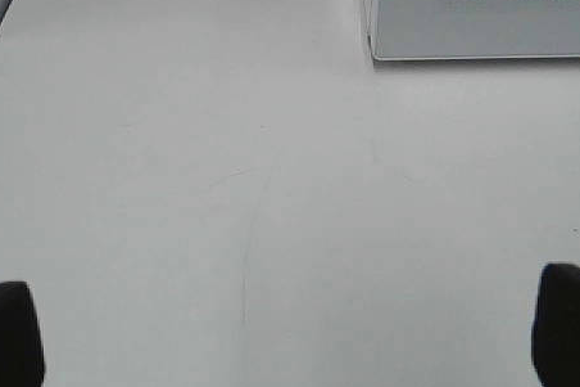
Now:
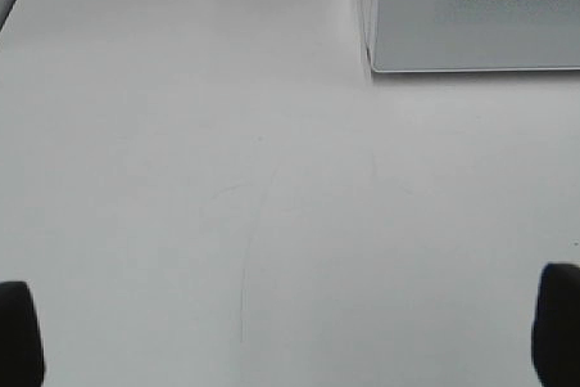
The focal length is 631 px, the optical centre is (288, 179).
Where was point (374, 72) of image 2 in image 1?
[375, 60]
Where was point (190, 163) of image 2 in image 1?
[192, 151]
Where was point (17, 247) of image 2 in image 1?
[21, 234]
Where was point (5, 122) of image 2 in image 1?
[9, 110]
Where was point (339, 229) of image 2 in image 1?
[340, 216]
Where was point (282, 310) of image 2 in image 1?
[284, 295]
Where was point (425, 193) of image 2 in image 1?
[425, 180]
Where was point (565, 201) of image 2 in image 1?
[564, 187]
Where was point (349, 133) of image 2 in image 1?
[350, 120]
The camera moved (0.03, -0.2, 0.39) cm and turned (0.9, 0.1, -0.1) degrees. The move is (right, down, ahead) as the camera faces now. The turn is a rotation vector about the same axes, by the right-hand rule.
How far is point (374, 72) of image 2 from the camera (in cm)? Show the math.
Same point in image 1: (375, 60)
Lens distortion: small
Corrected for the turn = (375, 60) rotated by (-0.9, -0.1, 0.1) degrees = (374, 70)
Shift in y = 70 − 72 = -2 px, too small to triangulate
Estimated depth ≈ 55.1 cm
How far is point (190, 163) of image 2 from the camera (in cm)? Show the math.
Same point in image 1: (192, 151)
Lens distortion: small
Corrected for the turn = (192, 151) rotated by (-0.9, -0.1, 0.1) degrees = (191, 161)
Shift in y = 161 − 163 = -2 px, too small to triangulate
Estimated depth ≈ 48.8 cm
